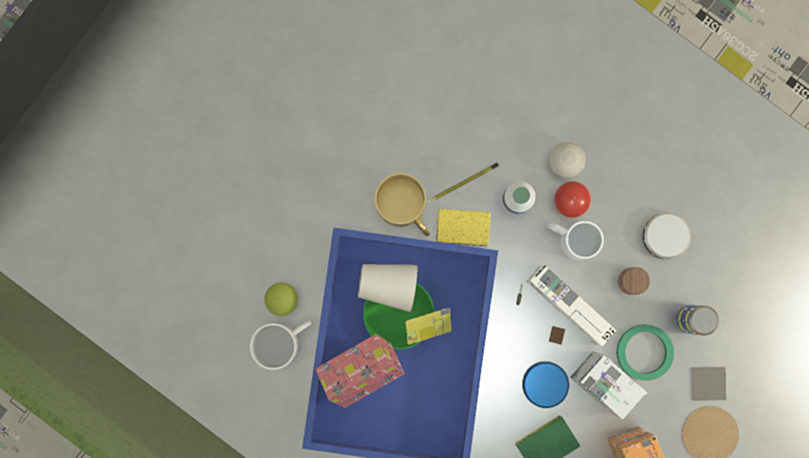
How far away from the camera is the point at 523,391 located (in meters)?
2.768

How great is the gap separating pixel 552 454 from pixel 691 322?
34.9 cm

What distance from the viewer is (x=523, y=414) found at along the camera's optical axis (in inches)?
109.43

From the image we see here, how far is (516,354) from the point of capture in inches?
109.62

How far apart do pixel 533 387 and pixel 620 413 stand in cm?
19.4

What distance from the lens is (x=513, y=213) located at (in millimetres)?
2772

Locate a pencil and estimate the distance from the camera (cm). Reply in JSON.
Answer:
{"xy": [465, 181], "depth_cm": 279.1}

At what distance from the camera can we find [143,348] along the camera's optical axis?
2.785m

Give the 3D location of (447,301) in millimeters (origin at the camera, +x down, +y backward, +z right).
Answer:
(133, -2786, 80)

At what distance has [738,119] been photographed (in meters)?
2.803

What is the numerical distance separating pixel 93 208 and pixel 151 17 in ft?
1.216

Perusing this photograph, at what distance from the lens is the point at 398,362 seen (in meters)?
2.728

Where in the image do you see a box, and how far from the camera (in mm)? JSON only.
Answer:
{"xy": [608, 385], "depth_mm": 2617}

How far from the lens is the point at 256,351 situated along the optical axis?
8.987 ft

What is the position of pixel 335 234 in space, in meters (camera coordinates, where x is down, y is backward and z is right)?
(0.009, -2.719, -0.124)

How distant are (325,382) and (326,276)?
0.621 ft
